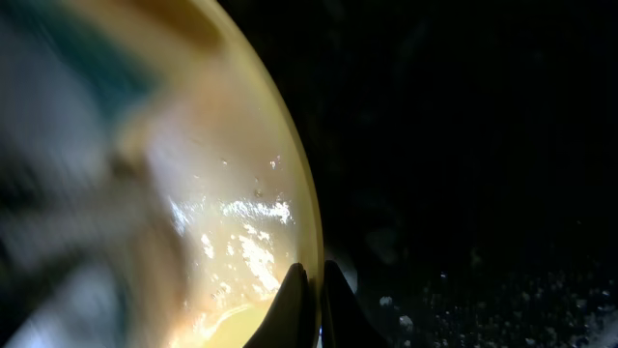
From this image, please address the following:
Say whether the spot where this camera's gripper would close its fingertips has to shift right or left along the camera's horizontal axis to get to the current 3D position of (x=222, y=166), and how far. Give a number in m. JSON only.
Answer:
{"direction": "left", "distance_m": 0.030}

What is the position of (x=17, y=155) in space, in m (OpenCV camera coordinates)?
(-0.120, -0.007, 0.129)

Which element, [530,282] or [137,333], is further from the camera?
[137,333]

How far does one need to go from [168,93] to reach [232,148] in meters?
0.03

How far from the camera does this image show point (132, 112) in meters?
0.12

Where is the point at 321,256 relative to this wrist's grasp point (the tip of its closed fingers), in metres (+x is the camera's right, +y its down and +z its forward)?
(0.005, -0.007, 0.010)

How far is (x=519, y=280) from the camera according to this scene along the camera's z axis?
10.1 centimetres

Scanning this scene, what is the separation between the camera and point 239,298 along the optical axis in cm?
12.0

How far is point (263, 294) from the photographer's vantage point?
0.380 feet

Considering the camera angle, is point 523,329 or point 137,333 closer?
point 523,329

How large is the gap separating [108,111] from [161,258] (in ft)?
0.20

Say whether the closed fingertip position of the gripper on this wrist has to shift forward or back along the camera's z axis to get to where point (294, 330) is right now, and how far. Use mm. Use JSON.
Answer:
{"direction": "back", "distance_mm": 35}

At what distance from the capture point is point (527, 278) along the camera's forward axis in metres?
0.10

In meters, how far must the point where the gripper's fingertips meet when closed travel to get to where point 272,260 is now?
0.02

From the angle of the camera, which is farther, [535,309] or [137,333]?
[137,333]

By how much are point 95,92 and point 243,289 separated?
9.5 cm

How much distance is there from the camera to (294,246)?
10.9 centimetres

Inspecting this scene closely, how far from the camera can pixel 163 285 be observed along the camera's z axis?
5.06 inches

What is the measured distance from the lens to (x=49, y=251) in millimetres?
136

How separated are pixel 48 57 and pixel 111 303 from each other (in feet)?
0.34

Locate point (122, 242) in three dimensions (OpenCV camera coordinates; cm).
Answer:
(-7.7, 2.9, 13.0)

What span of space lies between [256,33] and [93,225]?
0.346 ft

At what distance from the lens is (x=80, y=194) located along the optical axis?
0.424 feet

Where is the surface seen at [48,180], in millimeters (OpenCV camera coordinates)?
(-108, 3, 130)

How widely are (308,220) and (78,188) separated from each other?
98mm
